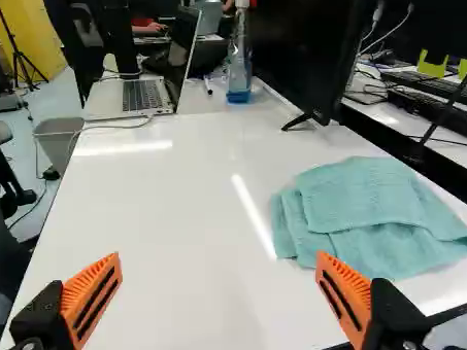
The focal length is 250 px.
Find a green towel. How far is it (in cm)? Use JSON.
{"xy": [362, 210], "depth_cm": 29.8}
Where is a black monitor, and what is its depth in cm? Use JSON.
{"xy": [313, 9], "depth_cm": 45.6}
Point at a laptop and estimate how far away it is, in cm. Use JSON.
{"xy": [135, 98], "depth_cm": 68.7}
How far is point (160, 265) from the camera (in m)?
0.269
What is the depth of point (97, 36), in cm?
120.0
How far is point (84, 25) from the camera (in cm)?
112.1
